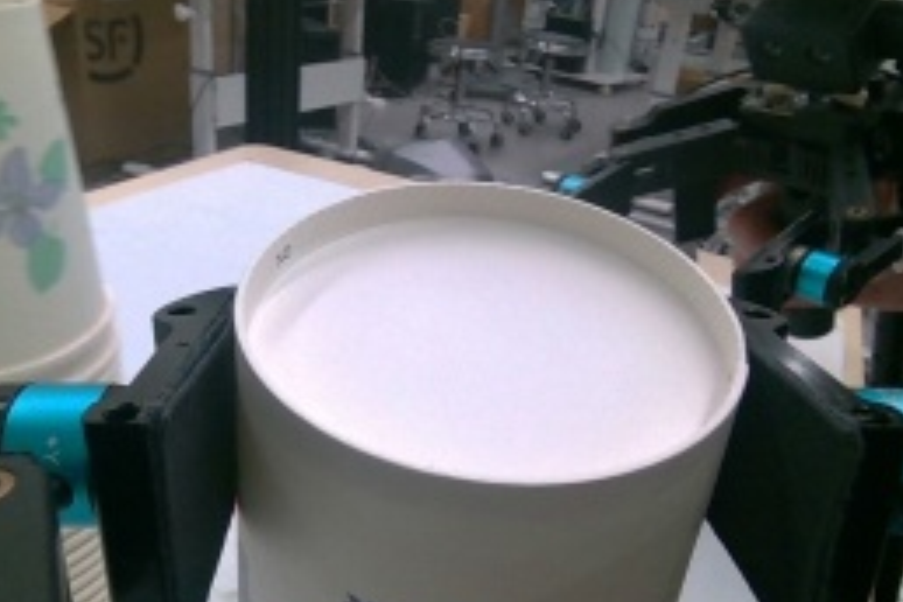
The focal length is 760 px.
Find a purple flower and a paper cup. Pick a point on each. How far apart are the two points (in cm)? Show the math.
Purple flower: pixel (12, 197), depth ≈ 17.0 cm
Paper cup: pixel (491, 362), depth ≈ 8.8 cm
Offset in the image plane ≈ 10.2 cm
Depth offset = 17.0 − 8.8 = 8.2 cm
Distance = √(offset in the image plane² + depth offset²) = √(10.2² + 8.2²) = 13.1 cm
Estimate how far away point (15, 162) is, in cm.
16.8
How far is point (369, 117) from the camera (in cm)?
358.9
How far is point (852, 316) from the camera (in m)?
0.508
